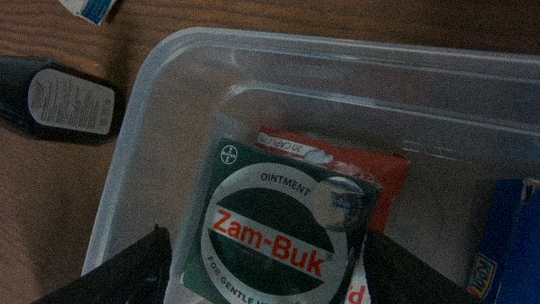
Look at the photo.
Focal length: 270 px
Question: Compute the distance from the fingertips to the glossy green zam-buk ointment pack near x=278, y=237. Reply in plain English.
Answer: About 6 mm.

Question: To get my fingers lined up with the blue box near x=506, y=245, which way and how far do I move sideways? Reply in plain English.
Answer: Should be 93 mm right.

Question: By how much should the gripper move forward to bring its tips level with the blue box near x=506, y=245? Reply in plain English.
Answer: Roughly 9 mm ahead of the tips.

